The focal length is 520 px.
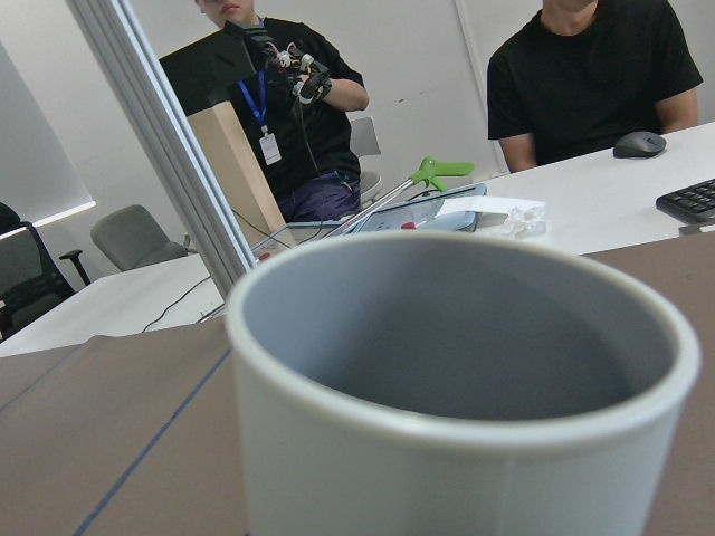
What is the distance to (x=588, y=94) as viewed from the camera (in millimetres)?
1252

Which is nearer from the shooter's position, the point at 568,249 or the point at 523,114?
the point at 568,249

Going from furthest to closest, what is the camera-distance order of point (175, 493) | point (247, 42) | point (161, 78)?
1. point (247, 42)
2. point (161, 78)
3. point (175, 493)

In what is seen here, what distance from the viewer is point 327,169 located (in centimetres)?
163.1

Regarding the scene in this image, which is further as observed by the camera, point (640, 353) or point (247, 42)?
point (247, 42)

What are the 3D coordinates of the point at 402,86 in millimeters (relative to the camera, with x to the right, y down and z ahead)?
(200, -823, 2366)

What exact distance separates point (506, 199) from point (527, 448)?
1.011m

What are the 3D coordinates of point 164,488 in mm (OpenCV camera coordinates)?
(-176, 202, 469)

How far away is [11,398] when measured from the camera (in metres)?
0.810

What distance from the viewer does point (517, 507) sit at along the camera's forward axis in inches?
2.76

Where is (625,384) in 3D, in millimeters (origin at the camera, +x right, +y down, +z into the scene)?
(60, 27, 116)

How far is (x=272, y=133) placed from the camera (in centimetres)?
160.5

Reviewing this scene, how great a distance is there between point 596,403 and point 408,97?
2.409 m

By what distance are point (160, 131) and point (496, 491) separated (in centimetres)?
63.7

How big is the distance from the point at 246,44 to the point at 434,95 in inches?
51.61

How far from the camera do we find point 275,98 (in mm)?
1597

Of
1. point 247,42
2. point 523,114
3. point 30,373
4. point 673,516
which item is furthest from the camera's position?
point 523,114

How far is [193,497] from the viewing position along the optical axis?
44.3 centimetres

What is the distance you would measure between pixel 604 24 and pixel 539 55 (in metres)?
0.155

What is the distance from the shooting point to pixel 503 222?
3.192 feet

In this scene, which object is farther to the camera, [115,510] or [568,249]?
[568,249]

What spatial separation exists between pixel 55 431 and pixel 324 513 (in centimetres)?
70.7

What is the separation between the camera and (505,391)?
0.429 ft
